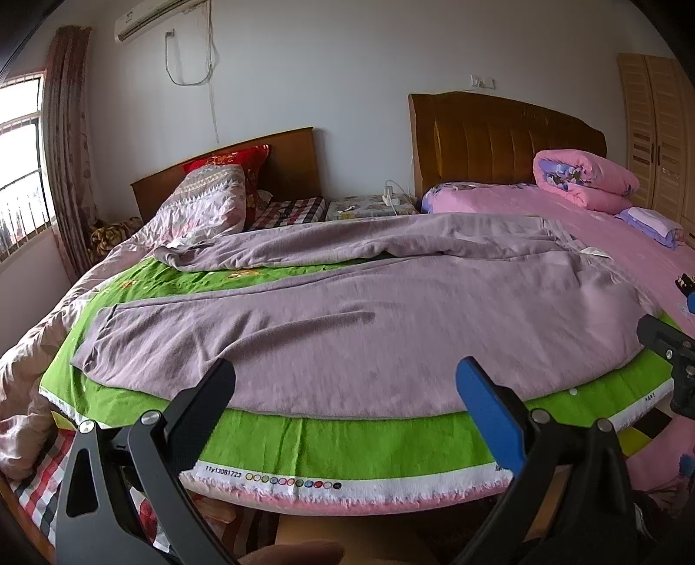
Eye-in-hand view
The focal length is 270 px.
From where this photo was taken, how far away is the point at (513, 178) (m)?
1.362 m.

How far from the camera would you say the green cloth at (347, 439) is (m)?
0.178 m.

